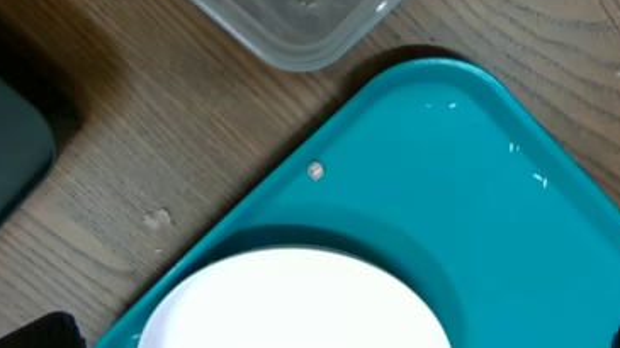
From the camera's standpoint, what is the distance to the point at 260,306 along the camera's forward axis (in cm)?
32.8

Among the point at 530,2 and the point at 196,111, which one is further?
the point at 196,111

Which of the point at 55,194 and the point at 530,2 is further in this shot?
the point at 55,194

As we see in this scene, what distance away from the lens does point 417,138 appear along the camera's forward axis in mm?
290

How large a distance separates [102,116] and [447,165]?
18.5 centimetres

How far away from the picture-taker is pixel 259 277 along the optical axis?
12.61 inches

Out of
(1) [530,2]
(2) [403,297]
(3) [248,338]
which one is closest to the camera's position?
(1) [530,2]

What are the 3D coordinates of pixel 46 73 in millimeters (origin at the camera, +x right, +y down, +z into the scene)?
(-135, -52, 291)

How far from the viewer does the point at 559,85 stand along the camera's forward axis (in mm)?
279

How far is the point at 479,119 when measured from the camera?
0.931 feet

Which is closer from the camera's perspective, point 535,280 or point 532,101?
point 532,101

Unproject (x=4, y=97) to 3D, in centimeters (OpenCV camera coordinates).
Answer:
(-15.7, -4.0, 29.3)

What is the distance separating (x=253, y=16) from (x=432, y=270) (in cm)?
17.3

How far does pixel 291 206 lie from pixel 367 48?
0.313 ft

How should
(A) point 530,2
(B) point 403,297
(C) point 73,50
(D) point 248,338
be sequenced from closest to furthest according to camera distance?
(A) point 530,2
(C) point 73,50
(B) point 403,297
(D) point 248,338

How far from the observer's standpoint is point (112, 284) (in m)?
0.335

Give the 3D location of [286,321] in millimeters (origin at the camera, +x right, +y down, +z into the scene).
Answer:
(-13, 87, 331)

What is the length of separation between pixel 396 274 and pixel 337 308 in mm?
40

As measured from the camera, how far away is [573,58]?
0.273m

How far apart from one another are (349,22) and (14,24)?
0.168 metres

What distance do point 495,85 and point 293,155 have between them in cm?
10.8

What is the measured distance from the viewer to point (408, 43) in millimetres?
275

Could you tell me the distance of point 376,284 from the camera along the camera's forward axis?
31.5 cm
